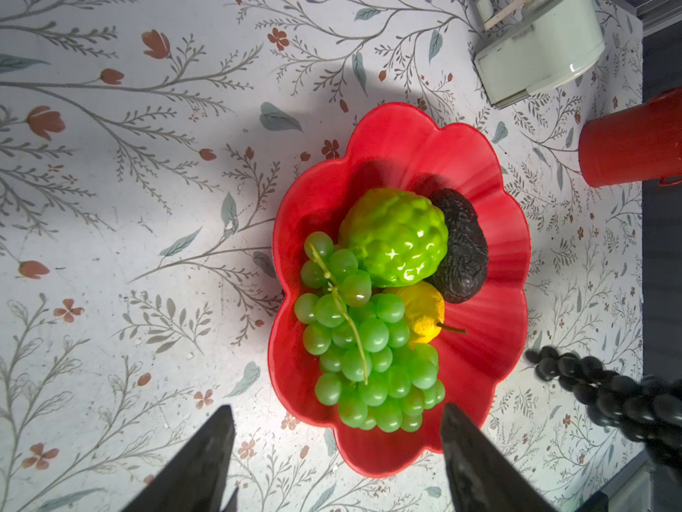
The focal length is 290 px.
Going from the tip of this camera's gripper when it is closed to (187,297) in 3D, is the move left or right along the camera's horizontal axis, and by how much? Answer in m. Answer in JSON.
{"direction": "left", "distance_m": 0.098}

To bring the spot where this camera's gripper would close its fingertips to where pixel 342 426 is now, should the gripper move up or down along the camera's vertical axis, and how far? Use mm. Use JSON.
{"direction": "down", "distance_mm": 54}

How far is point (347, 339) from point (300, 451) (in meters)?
0.12

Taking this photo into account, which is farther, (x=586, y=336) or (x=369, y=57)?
(x=586, y=336)

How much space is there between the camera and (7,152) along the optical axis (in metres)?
0.15

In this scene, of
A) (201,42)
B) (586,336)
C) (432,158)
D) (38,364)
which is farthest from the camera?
(586,336)

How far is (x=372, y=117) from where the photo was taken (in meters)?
0.19

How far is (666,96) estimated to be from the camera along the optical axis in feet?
1.13

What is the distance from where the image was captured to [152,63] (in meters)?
0.17

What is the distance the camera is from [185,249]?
185 millimetres

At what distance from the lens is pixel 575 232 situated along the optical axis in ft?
1.35

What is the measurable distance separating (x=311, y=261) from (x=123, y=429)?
0.488ft

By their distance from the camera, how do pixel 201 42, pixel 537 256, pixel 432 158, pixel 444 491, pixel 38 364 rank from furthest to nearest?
pixel 537 256 → pixel 444 491 → pixel 432 158 → pixel 201 42 → pixel 38 364

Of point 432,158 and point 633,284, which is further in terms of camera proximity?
point 633,284

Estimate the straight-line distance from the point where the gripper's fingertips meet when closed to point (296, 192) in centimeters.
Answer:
11.5

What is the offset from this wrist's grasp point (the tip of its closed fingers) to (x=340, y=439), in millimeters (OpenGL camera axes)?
(2, -59, -90)

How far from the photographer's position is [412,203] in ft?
0.61

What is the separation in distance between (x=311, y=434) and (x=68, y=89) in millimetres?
265

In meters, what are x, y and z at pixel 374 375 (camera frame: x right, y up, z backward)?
(0.020, -0.068, -0.176)

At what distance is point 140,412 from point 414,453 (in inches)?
7.52

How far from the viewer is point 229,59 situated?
0.637 ft

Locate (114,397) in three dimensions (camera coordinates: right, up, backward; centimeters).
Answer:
(-13.6, -7.9, -17.0)

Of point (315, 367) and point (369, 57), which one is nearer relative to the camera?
point (315, 367)

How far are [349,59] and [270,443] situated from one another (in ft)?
0.95

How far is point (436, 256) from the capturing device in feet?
0.63

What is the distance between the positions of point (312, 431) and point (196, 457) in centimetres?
18.3

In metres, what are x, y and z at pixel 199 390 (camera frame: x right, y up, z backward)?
(-0.095, -0.084, -0.191)
